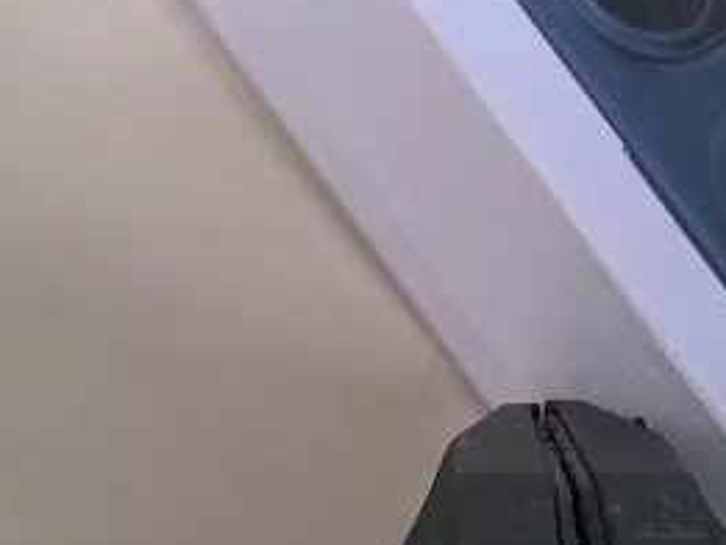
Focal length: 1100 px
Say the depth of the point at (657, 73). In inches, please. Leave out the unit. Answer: 3.7
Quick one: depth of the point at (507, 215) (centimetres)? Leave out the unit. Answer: 9.1
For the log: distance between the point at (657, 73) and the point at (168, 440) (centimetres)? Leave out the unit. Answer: 5.7
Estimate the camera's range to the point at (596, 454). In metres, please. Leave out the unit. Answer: 0.080
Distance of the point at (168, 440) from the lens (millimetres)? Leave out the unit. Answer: 108
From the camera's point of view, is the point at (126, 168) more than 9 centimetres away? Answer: Yep
